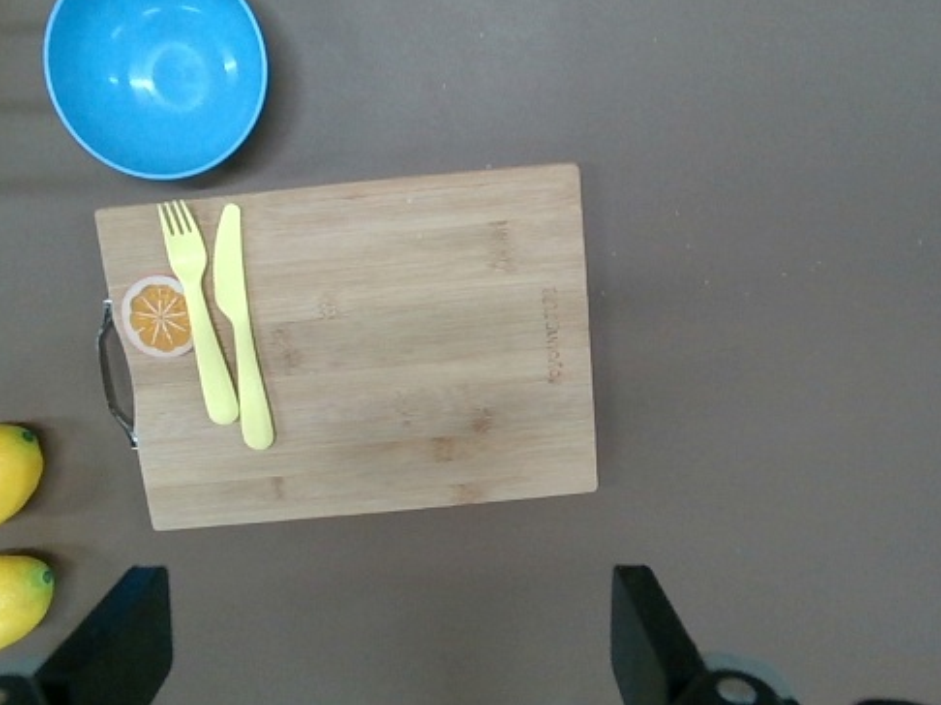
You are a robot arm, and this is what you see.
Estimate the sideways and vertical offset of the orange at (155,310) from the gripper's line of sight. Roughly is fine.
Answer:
That's 7 inches to the left and 1 inch up.
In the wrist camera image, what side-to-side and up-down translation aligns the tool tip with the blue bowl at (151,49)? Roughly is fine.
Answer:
It needs 7 inches to the left and 8 inches up.
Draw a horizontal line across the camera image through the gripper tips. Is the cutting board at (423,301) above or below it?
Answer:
In the camera image, the cutting board at (423,301) is above the gripper tips.
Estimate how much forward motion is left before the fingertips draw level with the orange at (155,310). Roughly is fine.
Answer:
About 14 inches, forward only.
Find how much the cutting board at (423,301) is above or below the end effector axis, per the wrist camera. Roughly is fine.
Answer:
Looks like 1 inch up.
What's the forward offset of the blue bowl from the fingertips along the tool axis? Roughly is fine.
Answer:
Roughly 13 inches ahead of the tips.
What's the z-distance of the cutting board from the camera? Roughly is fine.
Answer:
Looks like 20 inches.
